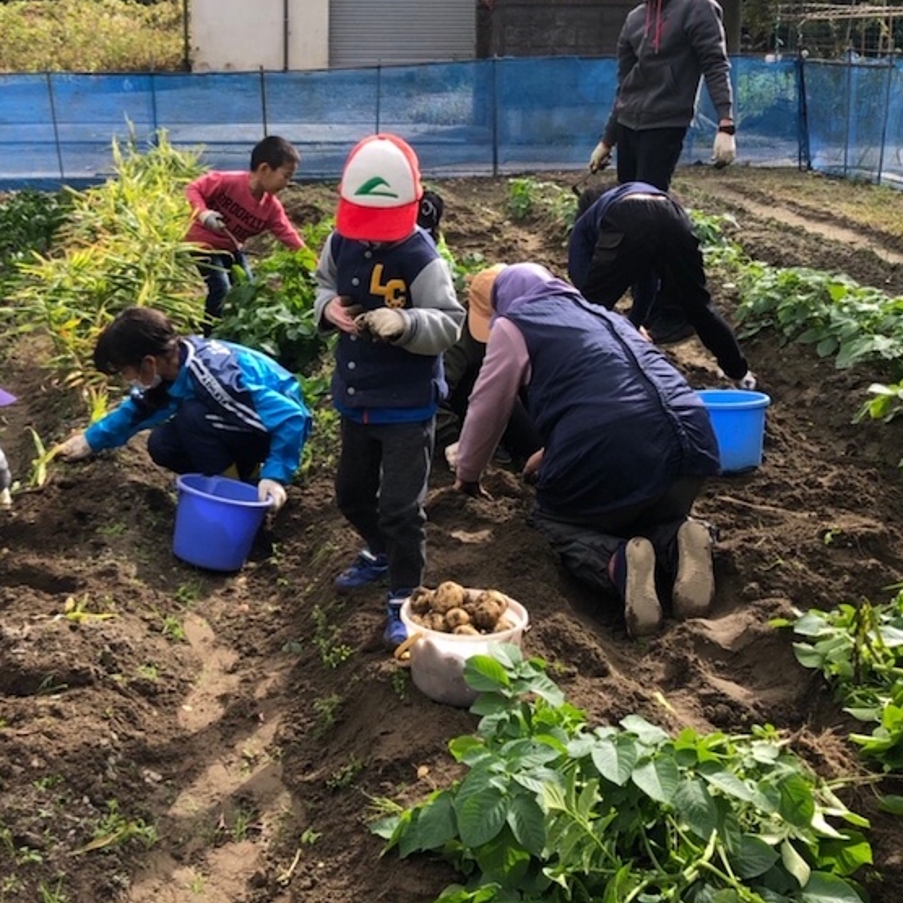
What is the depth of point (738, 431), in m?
4.87
